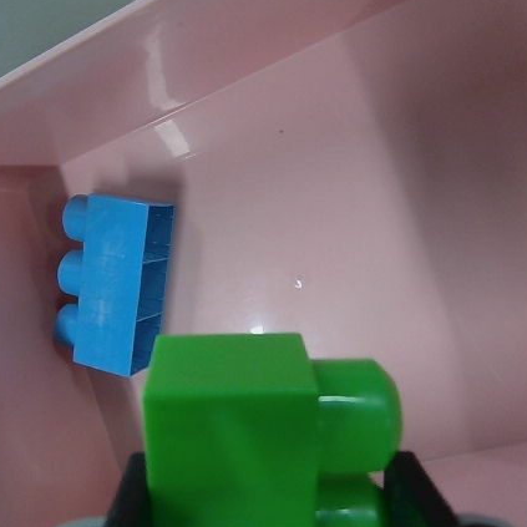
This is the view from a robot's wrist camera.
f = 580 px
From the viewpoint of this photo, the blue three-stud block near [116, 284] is 0.309 m away.
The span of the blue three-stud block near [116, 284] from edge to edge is 0.060 m.
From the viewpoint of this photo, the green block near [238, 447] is 0.129 m away.
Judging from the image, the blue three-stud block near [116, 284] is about 0.094 m long.
